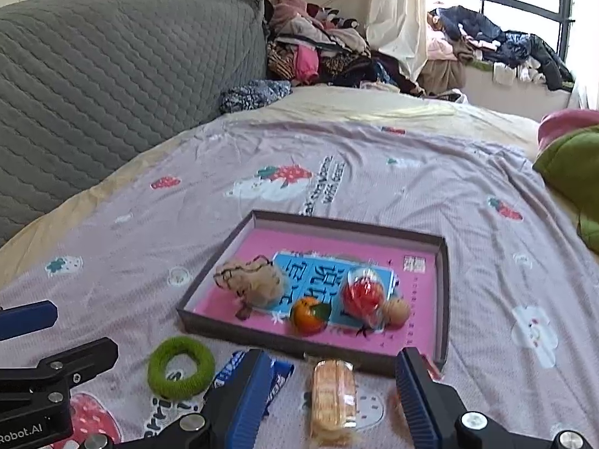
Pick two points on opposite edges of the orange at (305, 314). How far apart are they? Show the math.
Real size ≈ 4.1 cm
Opposite edges: (291, 310), (327, 322)
Size in the image = √((327 − 291)² + (322 − 310)²) = 38 px
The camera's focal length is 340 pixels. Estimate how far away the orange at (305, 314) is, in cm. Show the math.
Depth = focal length × real size ÷ size in the image = 340 × 4.1 ÷ 38 = 36.7 cm
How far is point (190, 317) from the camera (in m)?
0.353
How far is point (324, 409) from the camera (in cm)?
26.5
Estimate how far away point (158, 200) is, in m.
0.590
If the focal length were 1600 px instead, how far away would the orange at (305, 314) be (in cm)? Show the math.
Depth = focal length × real size ÷ size in the image = 1600 × 4.1 ÷ 38 = 172.6 cm
